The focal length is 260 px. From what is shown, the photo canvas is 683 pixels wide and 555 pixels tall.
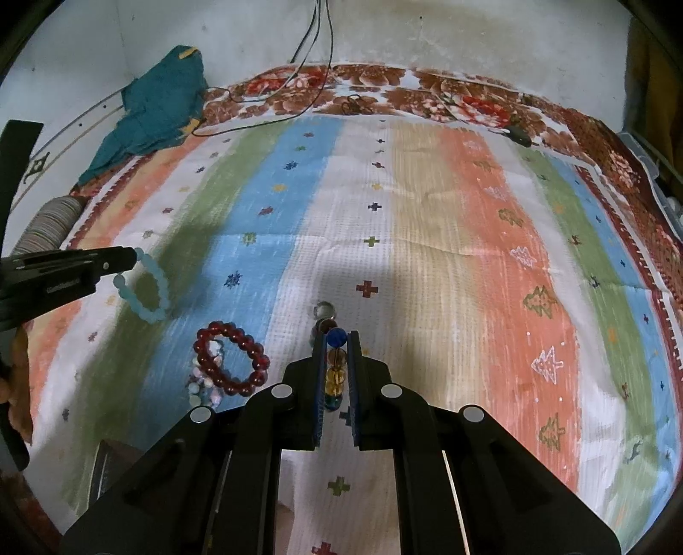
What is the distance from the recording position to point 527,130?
1.604 ft

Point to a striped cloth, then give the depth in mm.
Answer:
(427, 238), 278 mm

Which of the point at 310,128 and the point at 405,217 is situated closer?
the point at 405,217

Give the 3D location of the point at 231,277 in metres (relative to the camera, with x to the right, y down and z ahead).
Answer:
(-0.118, -0.002, 0.267)

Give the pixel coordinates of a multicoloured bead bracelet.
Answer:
[335, 363]

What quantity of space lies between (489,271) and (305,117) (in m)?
0.532

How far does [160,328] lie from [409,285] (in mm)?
261

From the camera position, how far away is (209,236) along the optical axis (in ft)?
1.013

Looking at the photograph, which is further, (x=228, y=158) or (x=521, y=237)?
(x=228, y=158)

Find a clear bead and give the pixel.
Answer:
(322,309)

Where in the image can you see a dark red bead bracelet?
(232, 358)

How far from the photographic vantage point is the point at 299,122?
514 mm

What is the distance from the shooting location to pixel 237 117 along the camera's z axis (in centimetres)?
59.0

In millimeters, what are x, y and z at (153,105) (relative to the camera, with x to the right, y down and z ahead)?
(-604, -560, 543)

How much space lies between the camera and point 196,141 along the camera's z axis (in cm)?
52.7

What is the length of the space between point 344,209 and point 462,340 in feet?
0.666

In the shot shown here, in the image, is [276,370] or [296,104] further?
[296,104]

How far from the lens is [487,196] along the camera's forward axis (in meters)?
0.328

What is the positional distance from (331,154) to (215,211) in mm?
213

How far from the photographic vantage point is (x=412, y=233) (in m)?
0.284

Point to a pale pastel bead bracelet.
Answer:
(202, 384)

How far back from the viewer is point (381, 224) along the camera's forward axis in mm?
295
